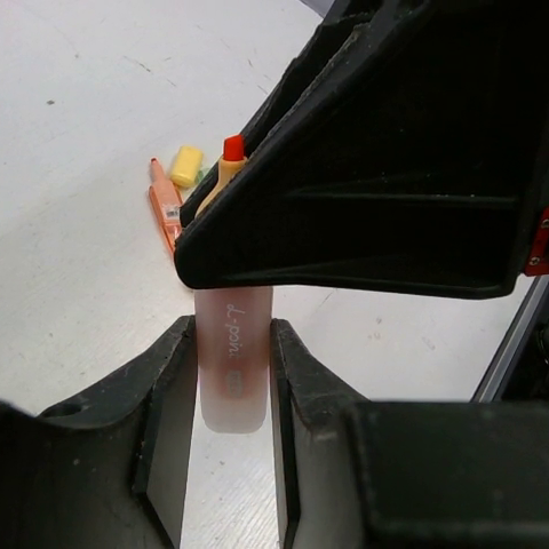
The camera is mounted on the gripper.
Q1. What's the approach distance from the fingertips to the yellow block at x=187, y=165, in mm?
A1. Roughly 266 mm ahead of the tips.

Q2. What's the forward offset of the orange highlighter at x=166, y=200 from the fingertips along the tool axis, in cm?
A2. 22.6 cm in the pointing direction.

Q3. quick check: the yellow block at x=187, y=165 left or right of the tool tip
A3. It's left for the yellow block at x=187, y=165.

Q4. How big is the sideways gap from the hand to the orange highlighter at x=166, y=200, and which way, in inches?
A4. About 2.8 in to the left, I think.

